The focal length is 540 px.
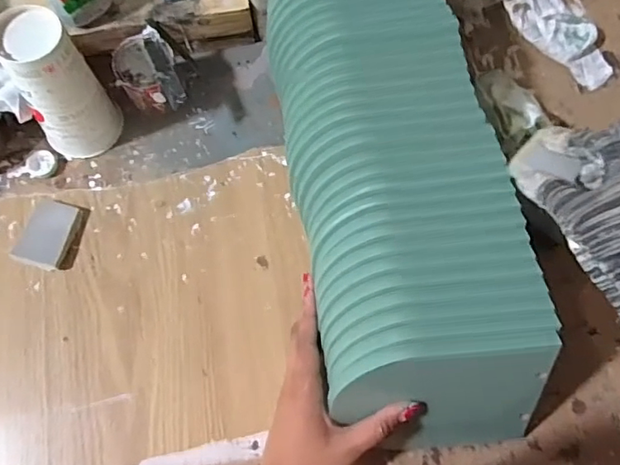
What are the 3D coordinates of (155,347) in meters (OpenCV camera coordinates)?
(-0.153, 0.110, 0.545)

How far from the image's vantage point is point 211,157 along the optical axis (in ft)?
1.999

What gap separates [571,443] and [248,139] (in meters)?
0.443

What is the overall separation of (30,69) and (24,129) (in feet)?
0.573

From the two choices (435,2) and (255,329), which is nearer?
(435,2)

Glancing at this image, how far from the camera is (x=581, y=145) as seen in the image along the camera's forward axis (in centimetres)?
38.7

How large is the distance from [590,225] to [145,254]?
1.368ft

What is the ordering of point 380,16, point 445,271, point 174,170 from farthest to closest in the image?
point 174,170, point 380,16, point 445,271

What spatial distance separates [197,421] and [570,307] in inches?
14.93

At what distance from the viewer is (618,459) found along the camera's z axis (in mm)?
521

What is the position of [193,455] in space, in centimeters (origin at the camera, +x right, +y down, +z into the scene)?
(-10.7, 19.9, 51.4)

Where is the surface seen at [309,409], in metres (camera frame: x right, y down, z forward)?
(-0.001, 0.140, 0.454)

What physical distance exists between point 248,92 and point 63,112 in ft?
0.677

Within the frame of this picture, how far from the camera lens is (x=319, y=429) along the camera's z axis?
1.478 ft

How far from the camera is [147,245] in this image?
577 mm

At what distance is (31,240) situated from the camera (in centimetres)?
56.9

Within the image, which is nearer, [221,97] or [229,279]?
[229,279]

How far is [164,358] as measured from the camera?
1.773 ft

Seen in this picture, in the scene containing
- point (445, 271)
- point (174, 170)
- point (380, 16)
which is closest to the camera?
point (445, 271)

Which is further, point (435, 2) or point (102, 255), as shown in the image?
point (102, 255)

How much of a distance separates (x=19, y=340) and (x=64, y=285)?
0.065 m

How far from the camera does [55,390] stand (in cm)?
53.4

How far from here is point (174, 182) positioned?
60.0 centimetres
